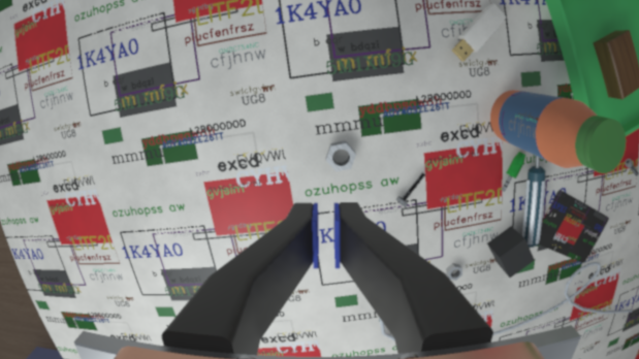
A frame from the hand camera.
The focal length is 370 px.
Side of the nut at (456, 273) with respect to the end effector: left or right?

Right.

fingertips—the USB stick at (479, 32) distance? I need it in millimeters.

Approximately 182 mm.

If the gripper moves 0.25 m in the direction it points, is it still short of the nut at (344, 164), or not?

Nope.

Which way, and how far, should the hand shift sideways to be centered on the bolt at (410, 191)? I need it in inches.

Right: 2.6 in.

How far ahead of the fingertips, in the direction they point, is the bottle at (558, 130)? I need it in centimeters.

Approximately 2.2 cm.

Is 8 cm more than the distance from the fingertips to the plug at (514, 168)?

Nope.

